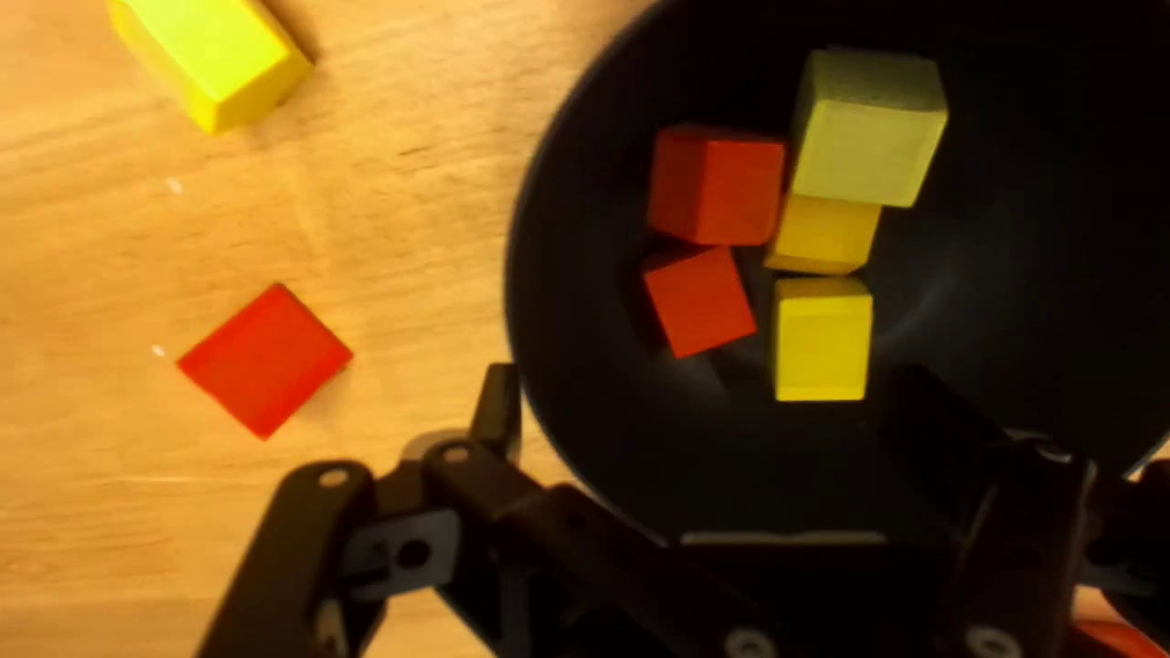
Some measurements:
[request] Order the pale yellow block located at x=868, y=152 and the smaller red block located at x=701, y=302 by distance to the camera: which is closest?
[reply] The pale yellow block is closer to the camera.
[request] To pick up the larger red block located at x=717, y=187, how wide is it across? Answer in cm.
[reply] That'd be about 3.7 centimeters.
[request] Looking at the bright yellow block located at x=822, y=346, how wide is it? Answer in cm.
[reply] 2.7 centimeters wide.
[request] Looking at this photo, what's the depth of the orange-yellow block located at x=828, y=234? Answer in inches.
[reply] 7.7 inches, roughly.
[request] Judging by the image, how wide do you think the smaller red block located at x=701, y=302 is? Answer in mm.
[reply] Close to 27 millimeters.
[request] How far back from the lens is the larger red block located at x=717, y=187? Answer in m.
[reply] 0.179 meters.
